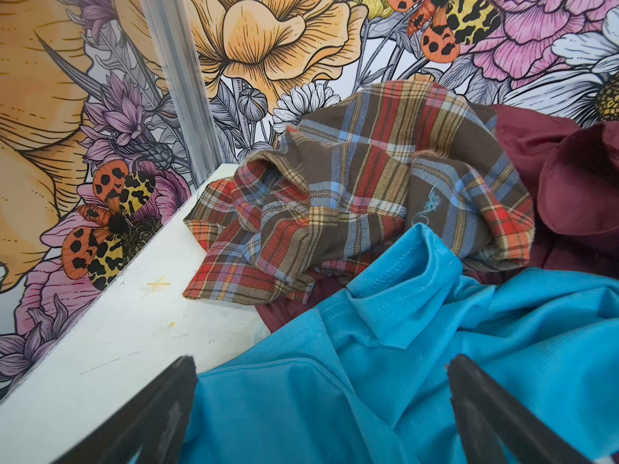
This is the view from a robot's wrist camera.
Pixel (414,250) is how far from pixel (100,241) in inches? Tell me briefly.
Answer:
The 3D distance between pixel (100,241) and pixel (414,250) comes to 14.0 inches.
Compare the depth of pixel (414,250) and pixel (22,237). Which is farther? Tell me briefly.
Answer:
From the camera's viewpoint, the farther of pixel (414,250) and pixel (22,237) is pixel (22,237).
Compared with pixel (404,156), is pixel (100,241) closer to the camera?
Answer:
no
